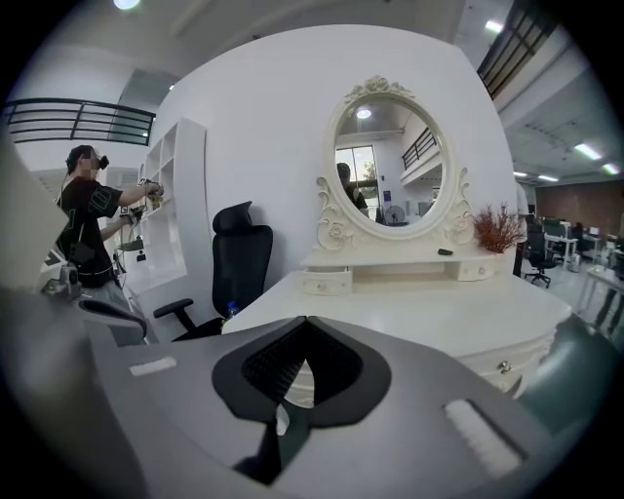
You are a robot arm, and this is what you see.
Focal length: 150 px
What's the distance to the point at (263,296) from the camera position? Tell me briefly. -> Depth: 47.6 cm.
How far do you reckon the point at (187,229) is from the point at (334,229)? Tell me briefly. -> About 98.2 cm, straight-line.
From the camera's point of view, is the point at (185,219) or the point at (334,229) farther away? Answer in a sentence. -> The more distant is the point at (185,219).
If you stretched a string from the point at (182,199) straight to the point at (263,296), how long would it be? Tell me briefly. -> About 92.3 cm apart.
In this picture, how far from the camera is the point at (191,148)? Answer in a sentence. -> It's about 79.9 cm away.
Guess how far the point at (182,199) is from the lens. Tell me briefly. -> Estimated at 79.6 cm.
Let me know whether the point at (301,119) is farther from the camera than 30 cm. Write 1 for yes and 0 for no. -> 1
